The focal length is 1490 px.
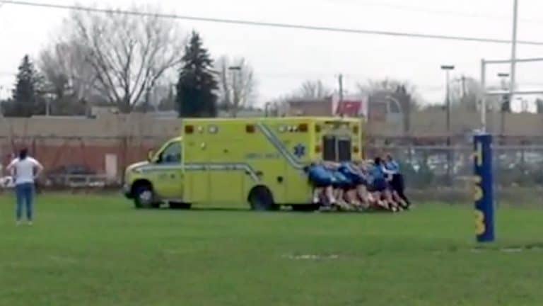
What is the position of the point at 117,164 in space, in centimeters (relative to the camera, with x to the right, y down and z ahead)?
(-707, 54, 6844)

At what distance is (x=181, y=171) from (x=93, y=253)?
21272 millimetres

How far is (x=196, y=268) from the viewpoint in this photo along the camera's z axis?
19.5 m

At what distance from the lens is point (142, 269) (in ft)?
63.3

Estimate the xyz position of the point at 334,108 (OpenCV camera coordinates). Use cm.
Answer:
(310, -219, 7362)

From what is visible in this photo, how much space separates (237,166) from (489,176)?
18.4 meters

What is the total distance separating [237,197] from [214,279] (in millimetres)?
24721

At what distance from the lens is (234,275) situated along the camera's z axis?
18.3 metres

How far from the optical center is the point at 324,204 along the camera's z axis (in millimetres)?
41469

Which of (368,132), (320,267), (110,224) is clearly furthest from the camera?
(368,132)

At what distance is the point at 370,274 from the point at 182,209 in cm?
2548

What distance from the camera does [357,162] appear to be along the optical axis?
43.2m

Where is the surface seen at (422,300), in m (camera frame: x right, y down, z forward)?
(1.56, 1.53, 15.39)

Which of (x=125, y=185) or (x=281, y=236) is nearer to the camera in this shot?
(x=281, y=236)

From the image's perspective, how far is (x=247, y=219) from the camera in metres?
35.3

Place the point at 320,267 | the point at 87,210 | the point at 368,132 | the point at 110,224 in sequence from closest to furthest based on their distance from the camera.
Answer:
1. the point at 320,267
2. the point at 110,224
3. the point at 87,210
4. the point at 368,132

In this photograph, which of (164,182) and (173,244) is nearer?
(173,244)

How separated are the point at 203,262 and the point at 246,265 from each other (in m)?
0.91

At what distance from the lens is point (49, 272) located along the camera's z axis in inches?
744

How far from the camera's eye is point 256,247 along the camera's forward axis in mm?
23688

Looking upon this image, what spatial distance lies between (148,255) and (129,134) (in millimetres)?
50341

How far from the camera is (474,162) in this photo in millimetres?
25047

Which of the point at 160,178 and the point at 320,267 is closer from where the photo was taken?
the point at 320,267
